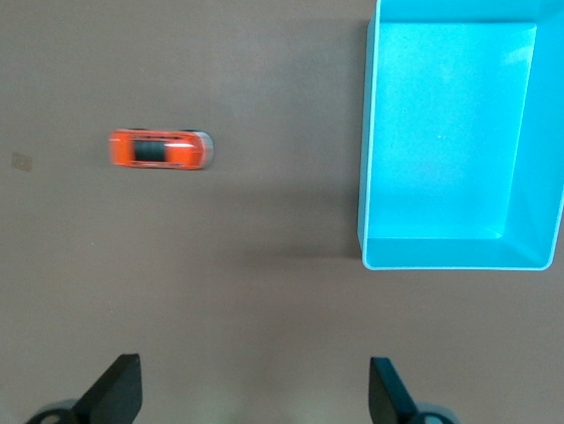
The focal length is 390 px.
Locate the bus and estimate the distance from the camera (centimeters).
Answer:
(162, 150), 49.1 centimeters

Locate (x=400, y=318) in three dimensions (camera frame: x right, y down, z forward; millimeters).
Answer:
(190, 169, 611)

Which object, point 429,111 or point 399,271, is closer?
point 429,111

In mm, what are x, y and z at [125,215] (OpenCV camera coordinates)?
(-234, 5, 583)

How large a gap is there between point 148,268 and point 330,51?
415mm

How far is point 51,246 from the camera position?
0.598m

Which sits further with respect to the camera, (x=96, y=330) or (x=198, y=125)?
(x=96, y=330)

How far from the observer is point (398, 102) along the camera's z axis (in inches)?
21.11

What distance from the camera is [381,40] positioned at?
1.702 feet

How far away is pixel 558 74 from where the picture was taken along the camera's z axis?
47.0cm

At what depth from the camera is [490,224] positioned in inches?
22.45

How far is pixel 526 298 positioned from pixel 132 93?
664 millimetres

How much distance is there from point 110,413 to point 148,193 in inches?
19.03

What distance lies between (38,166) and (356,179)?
18.28 inches

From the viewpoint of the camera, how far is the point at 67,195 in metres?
0.578

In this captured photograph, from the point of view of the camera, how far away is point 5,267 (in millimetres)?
608

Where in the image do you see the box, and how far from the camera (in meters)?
(453, 252), 0.521 meters

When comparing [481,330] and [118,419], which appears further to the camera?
[481,330]

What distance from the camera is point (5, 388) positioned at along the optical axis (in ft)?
2.167
